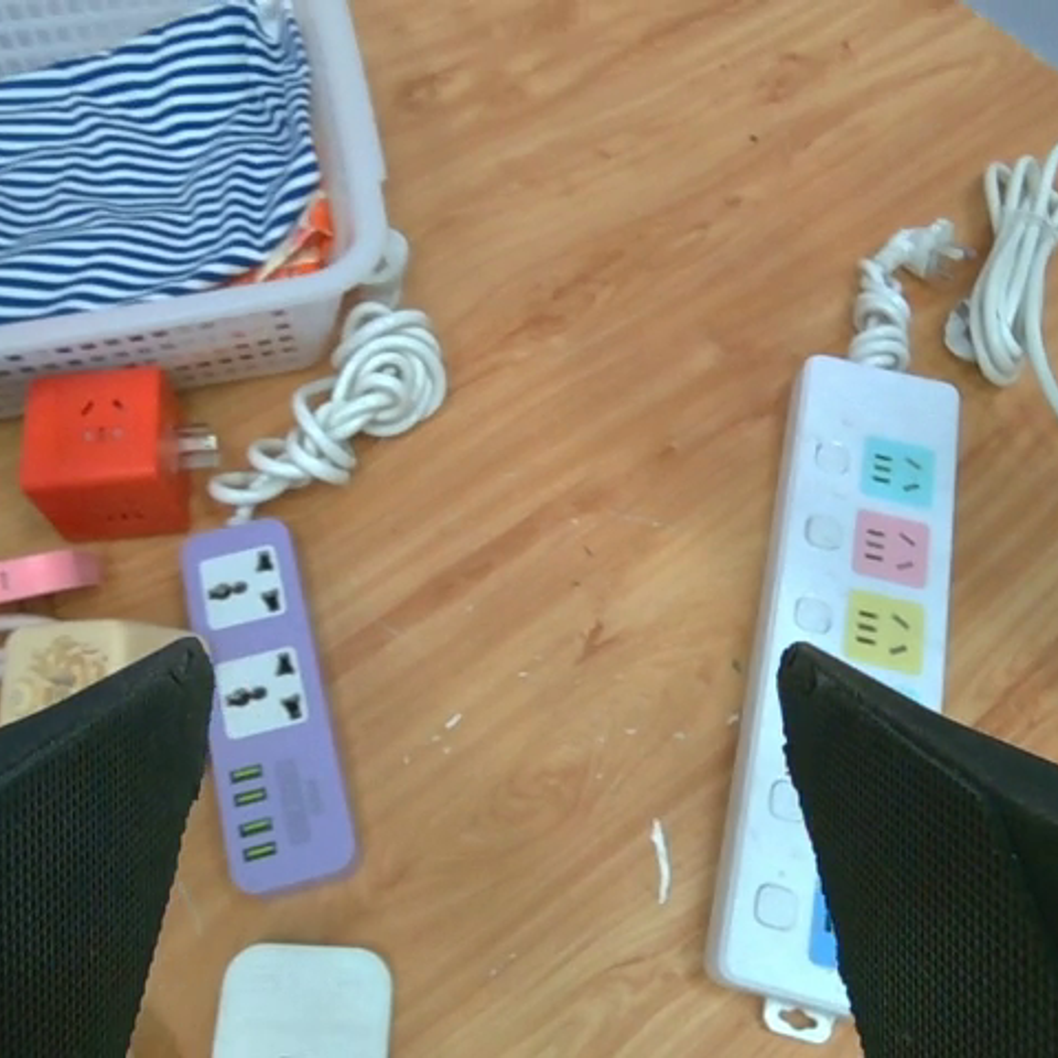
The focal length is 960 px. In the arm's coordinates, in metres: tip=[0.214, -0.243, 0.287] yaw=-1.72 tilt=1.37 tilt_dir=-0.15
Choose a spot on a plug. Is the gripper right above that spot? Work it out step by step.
Plug: at (111, 446)
Where the gripper would land: (479, 903)
Gap right in the image: about -0.165 m
Gap up in the image: about 0.173 m
Image right, in the arm's axes = (cos(yaw), sin(yaw)) = (cos(-1.72), sin(-1.72)) = (-0.149, -0.989)
Image up, in the arm's axes = (-sin(yaw), cos(yaw)) = (0.989, -0.149)
Move = gap right * image right + gap up * image up = -0.165 * (-0.149, -0.989) + 0.173 * (0.989, -0.149) = (0.196, 0.137) m
Goal = tip + move = (0.214, -0.243) + (0.196, 0.137) = (0.410, -0.106) m
Distance to move = sqrt(0.196^2 + 0.137^2) = 0.239 m
Lined up (within 0.02 m)? 0.239 >= 0.02, so no
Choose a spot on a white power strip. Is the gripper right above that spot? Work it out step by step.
White power strip: at (858, 585)
Where the gripper would land: (479, 903)
Gap right in the image: about 0.166 m
Gap up in the image: about 0.133 m
Image right, in the arm's axes = (cos(yaw), sin(yaw)) = (cos(-1.72), sin(-1.72)) = (-0.149, -0.989)
Image up, in the arm's axes = (-sin(yaw), cos(yaw)) = (0.989, -0.149)
Move = gap right * image right + gap up * image up = 0.166 * (-0.149, -0.989) + 0.133 * (0.989, -0.149) = (0.107, -0.184) m
Goal = tip + move = (0.214, -0.243) + (0.107, -0.184) = (0.321, -0.427) m
Distance to move = sqrt(0.107^2 + (-0.184)^2) = 0.213 m
Lined up (within 0.02 m)? 0.213 >= 0.02, so no
